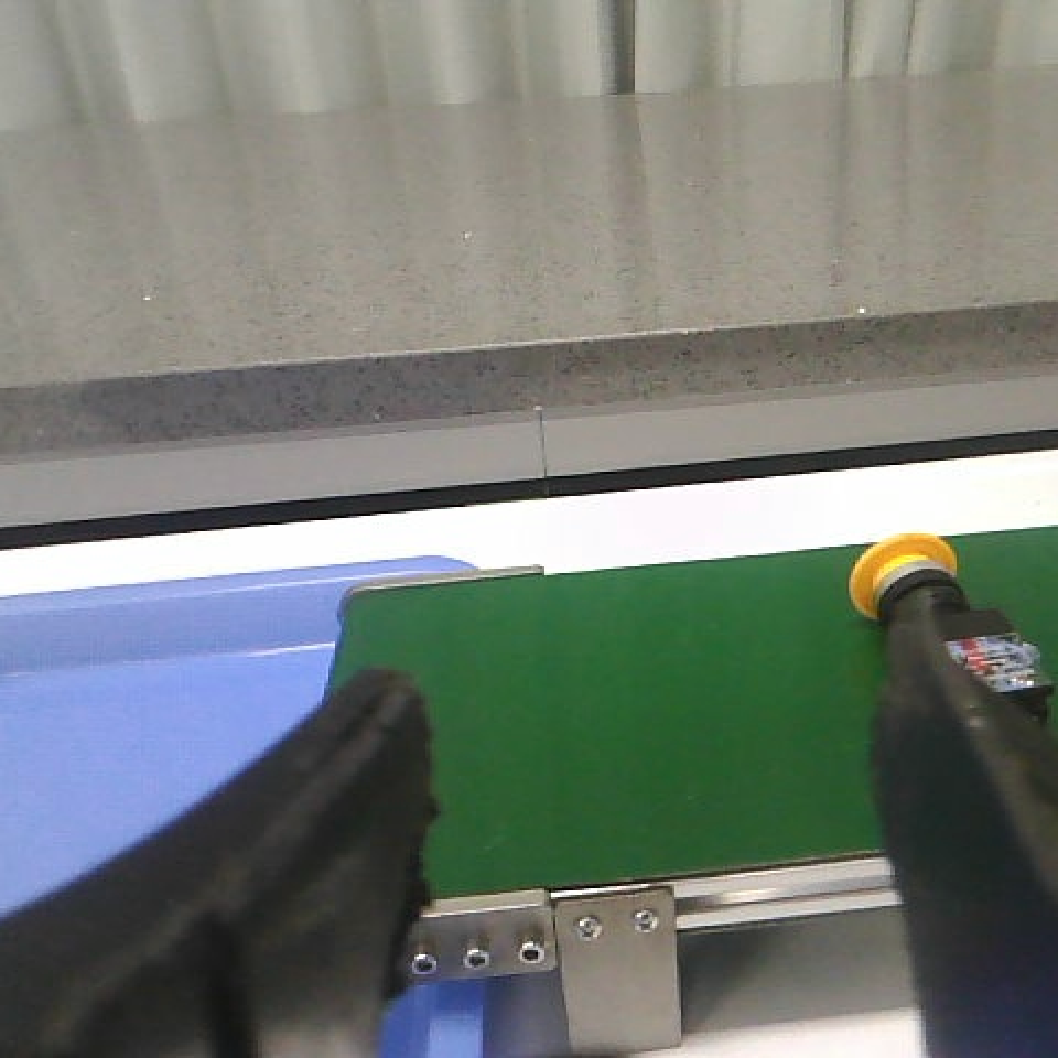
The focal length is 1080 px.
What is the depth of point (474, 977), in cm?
30.0
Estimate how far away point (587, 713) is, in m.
0.360
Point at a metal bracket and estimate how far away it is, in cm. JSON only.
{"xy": [616, 935], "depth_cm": 30.5}
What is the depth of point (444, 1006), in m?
0.312
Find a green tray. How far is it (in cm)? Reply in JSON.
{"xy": [655, 721], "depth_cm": 35.5}
